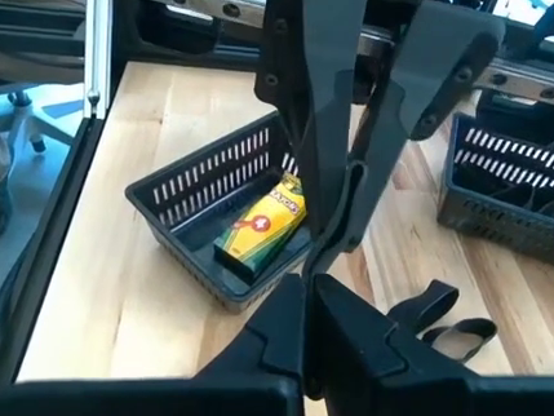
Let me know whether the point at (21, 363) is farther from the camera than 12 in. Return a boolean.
false
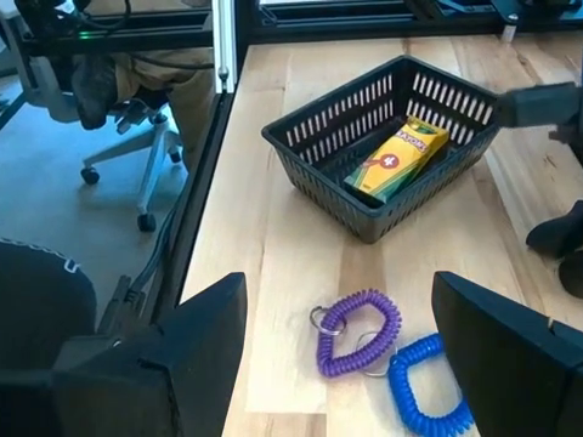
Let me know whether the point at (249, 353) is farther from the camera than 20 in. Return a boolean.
false
